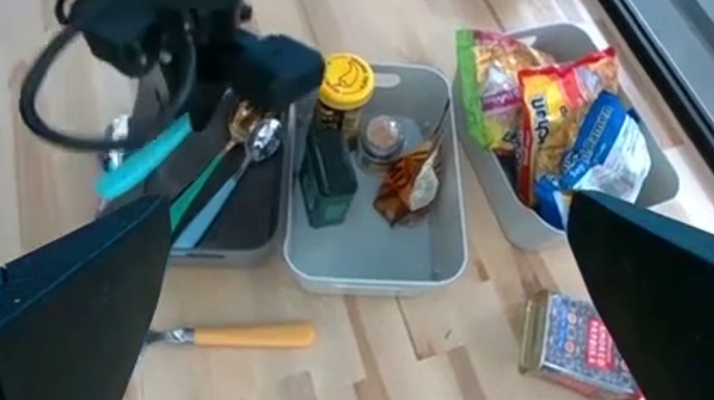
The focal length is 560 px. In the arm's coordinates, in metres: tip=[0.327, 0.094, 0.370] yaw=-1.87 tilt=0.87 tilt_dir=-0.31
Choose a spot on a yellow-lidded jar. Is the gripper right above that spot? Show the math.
Yellow-lidded jar: pixel (346, 82)
Spot straight below the gripper: (338, 386)
Error right in the image: about 0.006 m
Error up in the image: about 0.216 m
Image right, in the arm's axes = (cos(yaw), sin(yaw)) = (cos(-1.87), sin(-1.87)) = (-0.295, -0.956)
Image up, in the arm's axes = (-sin(yaw), cos(yaw)) = (0.956, -0.295)
Move = error right * image right + error up * image up = 0.006 * (-0.295, -0.956) + 0.216 * (0.956, -0.295) = (0.205, -0.069) m
Target = tip + move = (0.327, 0.094) + (0.205, -0.069) = (0.532, 0.025) m
Distance to move = sqrt(0.205^2 + (-0.069)^2) = 0.216 m
Lined up (within 0.02 m)? 0.216 >= 0.02, so no
